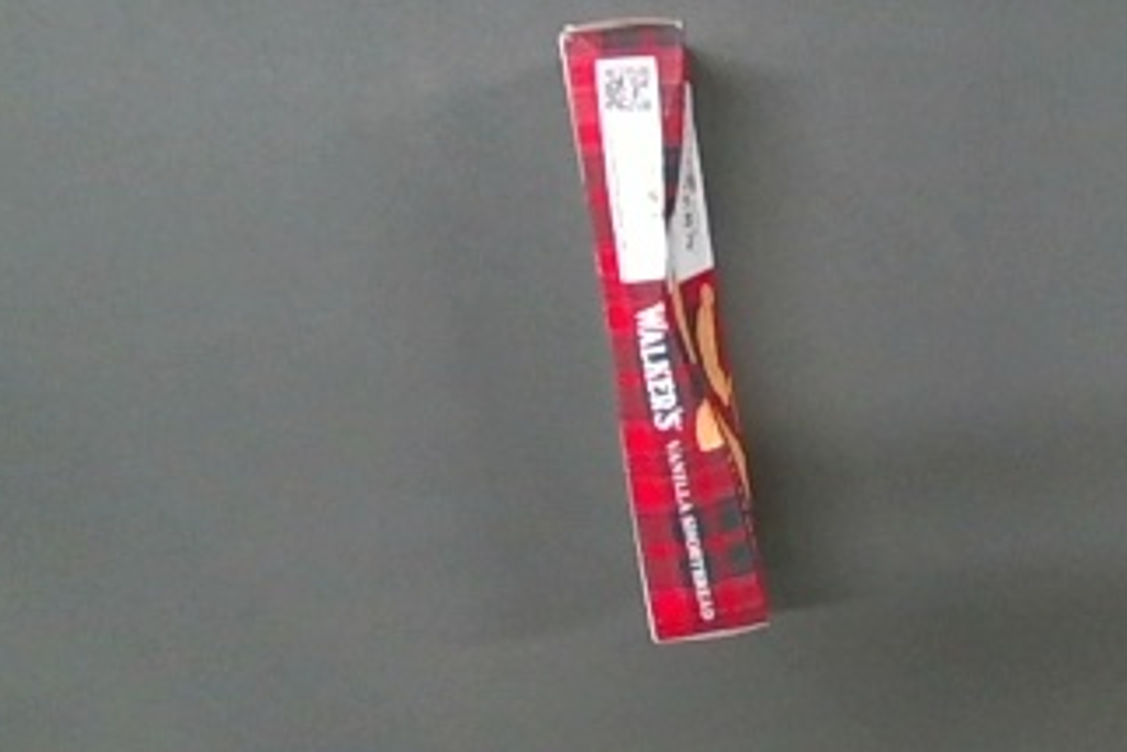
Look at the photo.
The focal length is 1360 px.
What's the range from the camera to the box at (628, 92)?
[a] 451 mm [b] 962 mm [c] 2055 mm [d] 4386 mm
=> [a] 451 mm
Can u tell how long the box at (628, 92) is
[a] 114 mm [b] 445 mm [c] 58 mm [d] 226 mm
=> [d] 226 mm
